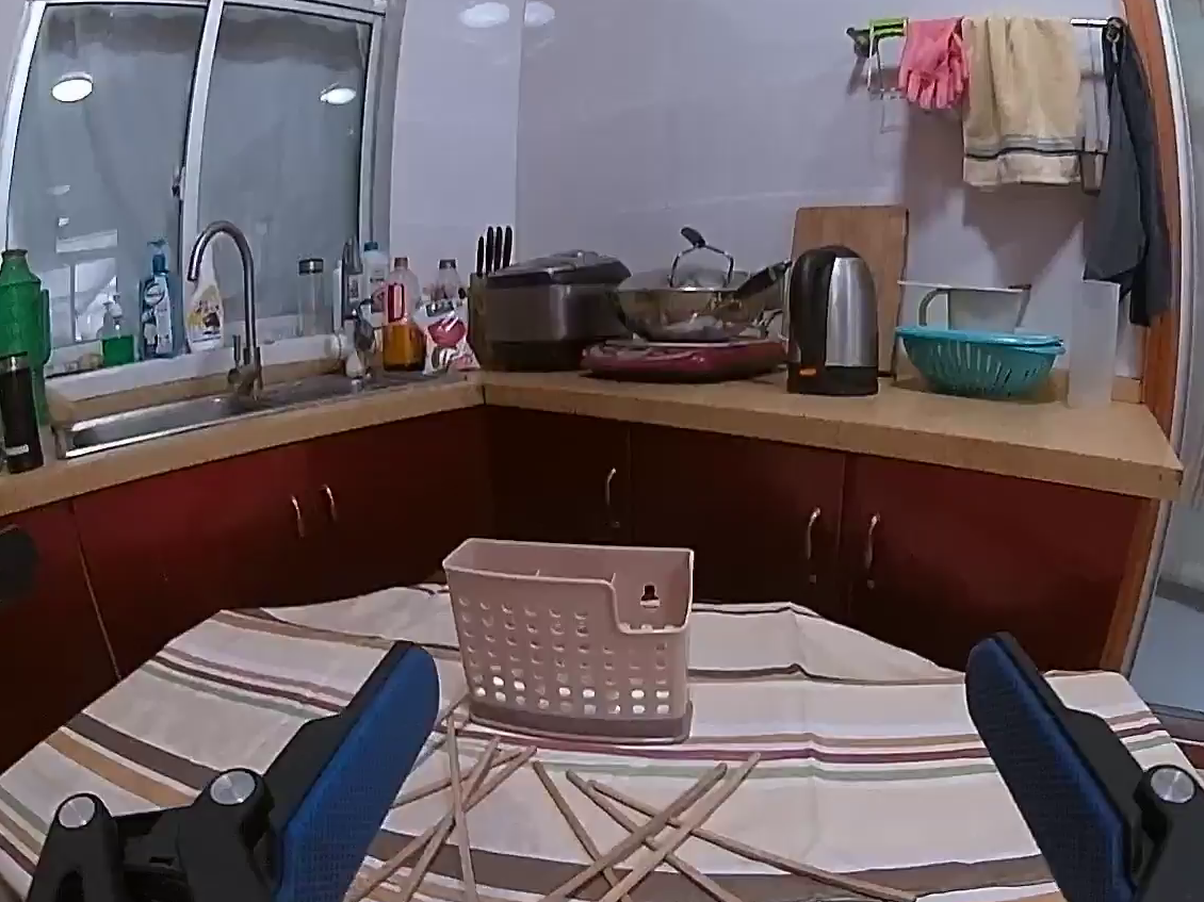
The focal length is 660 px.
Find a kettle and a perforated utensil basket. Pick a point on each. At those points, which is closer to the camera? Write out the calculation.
Kettle: pixel (830, 287), depth ≈ 93.9 cm
Perforated utensil basket: pixel (575, 638), depth ≈ 46.0 cm
Comparison: 46.0 < 93.9
Closer: perforated utensil basket
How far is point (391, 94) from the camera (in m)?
1.433
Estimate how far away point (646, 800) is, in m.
0.418
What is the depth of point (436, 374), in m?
1.280
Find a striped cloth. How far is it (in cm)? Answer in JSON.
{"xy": [877, 777], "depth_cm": 43.7}
